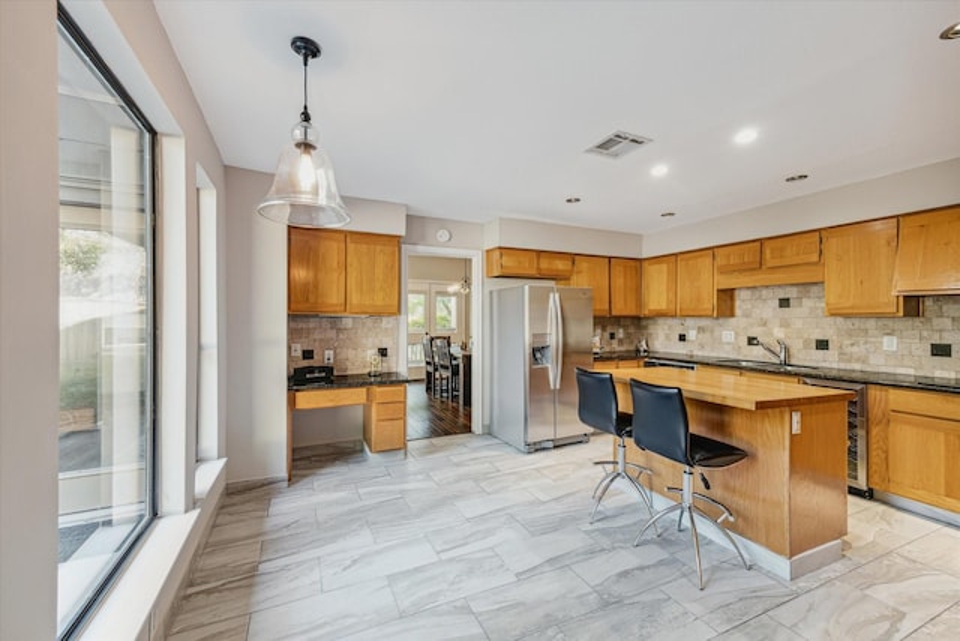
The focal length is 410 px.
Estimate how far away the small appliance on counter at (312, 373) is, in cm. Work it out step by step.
Edges: (290, 376), (334, 372)
Real size ≈ 41.2 cm
Apparent size = √((334 - 290)² + (376 - 372)²) = 44 px
Distance from the camera = focal length · real size / apparent size = 410 · 41.2 / 44 = 383.9 cm
